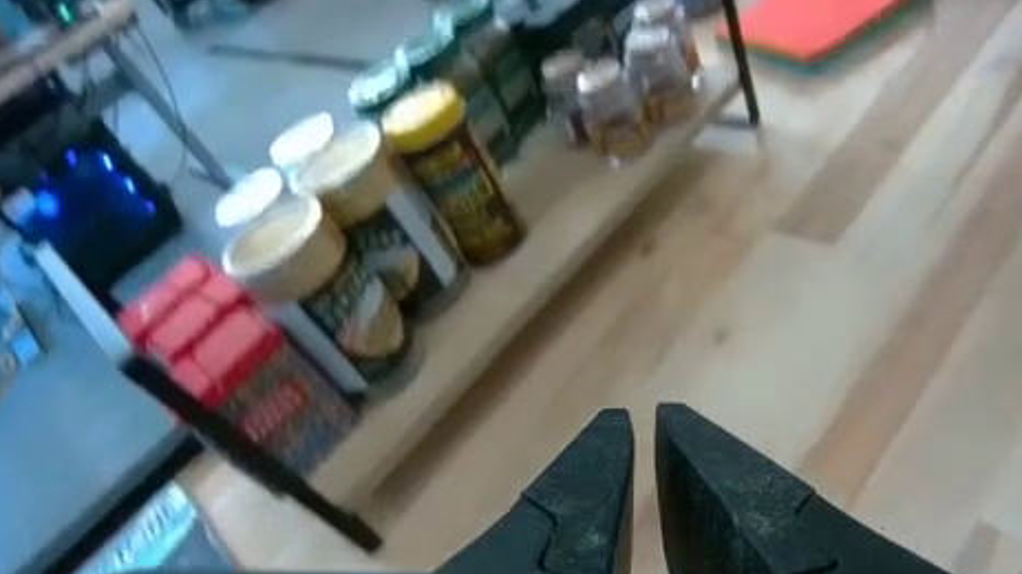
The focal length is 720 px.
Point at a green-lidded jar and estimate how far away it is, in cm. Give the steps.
Position in the image: (433, 56)
Endpoints: (417, 38), (514, 156)
Span in pixels = √((514 − 417)² + (156 − 38)²) = 153 px
Physical span ≈ 10.6 cm
Distance = focal length × physical span / span in pixels = 720 × 10.6 / 153 = 49.9 cm
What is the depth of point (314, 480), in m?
0.390
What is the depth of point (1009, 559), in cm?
28.1
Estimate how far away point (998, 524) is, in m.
0.291
